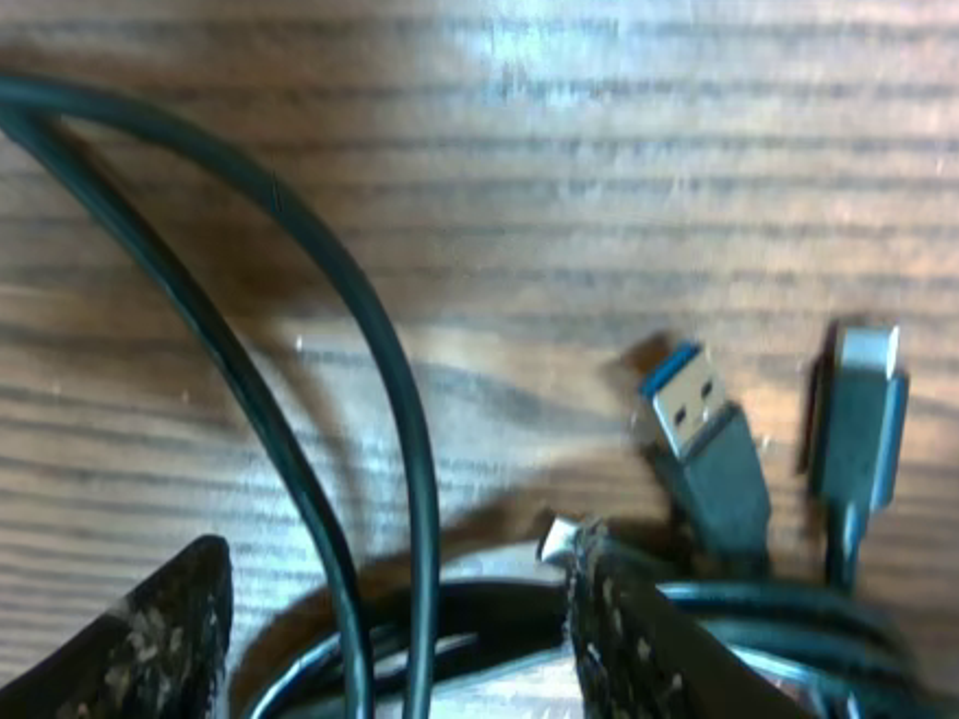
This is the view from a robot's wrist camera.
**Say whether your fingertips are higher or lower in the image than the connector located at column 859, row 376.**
The fingertips are lower in the image.

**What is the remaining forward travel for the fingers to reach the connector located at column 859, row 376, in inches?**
1.0in more.

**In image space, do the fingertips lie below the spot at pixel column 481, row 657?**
No.

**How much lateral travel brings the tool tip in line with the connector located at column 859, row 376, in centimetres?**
Close to 7.1cm to the right.

